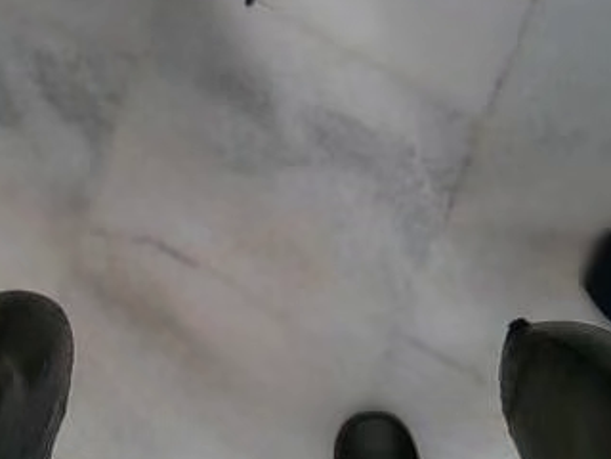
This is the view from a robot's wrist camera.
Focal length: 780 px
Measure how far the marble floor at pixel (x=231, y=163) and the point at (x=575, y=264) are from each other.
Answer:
about 0.293 m
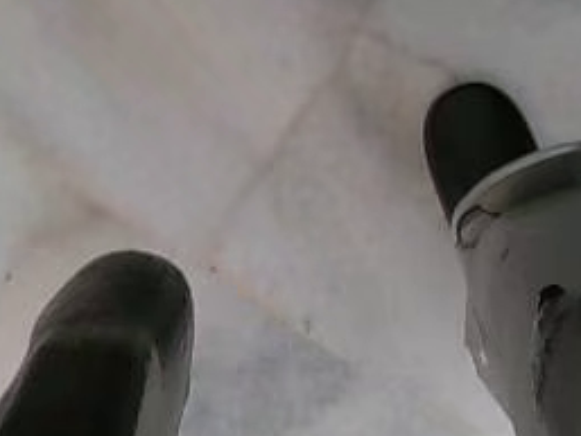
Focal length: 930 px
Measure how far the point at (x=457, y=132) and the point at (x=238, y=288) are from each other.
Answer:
about 0.188 m
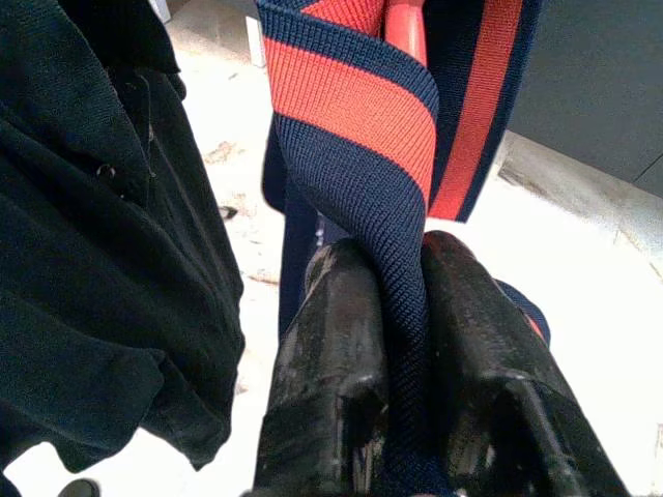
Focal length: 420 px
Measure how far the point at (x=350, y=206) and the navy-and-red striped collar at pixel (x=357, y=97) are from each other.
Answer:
about 0.021 m
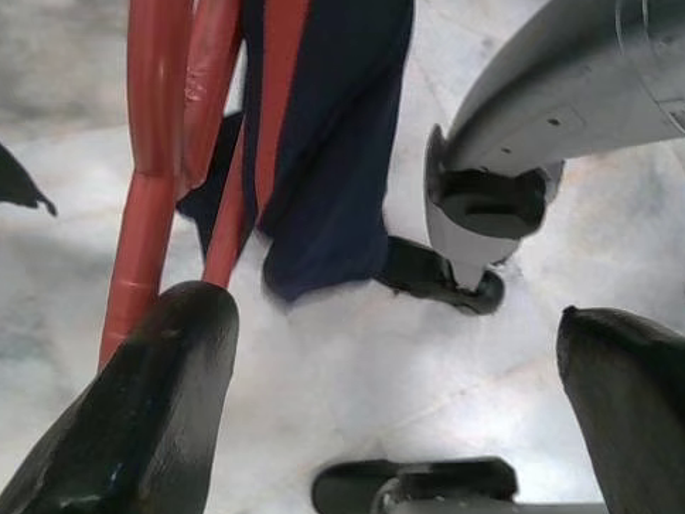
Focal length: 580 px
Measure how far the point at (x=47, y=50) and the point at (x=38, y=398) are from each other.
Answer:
about 0.490 m
